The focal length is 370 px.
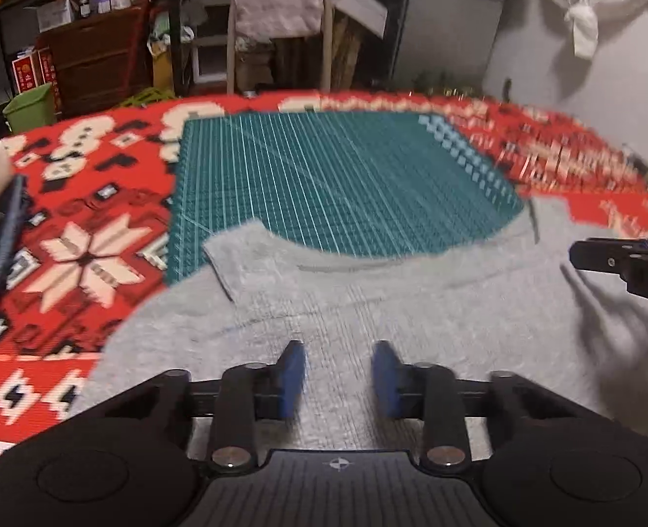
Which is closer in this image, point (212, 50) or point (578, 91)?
point (578, 91)

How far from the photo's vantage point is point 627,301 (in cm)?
20.6

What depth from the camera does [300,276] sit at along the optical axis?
0.638 ft

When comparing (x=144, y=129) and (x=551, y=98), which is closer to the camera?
(x=144, y=129)

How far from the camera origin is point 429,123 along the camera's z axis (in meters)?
0.371

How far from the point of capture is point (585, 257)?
17.8 cm

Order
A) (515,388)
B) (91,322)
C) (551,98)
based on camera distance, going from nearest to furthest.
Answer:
(515,388)
(91,322)
(551,98)

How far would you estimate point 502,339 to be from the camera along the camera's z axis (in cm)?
17.8

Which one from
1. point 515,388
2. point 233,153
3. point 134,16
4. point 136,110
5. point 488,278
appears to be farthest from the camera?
point 134,16

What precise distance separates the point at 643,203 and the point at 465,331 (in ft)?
1.253

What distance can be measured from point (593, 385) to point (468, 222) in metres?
0.149

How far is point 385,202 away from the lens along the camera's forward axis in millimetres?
266

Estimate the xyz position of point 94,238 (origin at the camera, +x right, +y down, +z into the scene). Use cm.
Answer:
(-16.0, -1.7, 21.8)

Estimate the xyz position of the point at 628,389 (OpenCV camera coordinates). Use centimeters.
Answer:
(19.0, 8.0, 15.9)

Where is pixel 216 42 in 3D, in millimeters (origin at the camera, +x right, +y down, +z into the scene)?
(-508, -1014, 1412)

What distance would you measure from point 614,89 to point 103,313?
1.530 m

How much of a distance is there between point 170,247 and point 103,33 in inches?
59.26

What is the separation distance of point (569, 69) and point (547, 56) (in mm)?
138

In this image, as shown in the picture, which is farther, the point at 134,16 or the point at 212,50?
the point at 212,50

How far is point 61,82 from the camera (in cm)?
116.0

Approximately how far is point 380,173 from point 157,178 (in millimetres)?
182

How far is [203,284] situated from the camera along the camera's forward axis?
18.7 centimetres

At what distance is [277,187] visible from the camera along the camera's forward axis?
267 mm
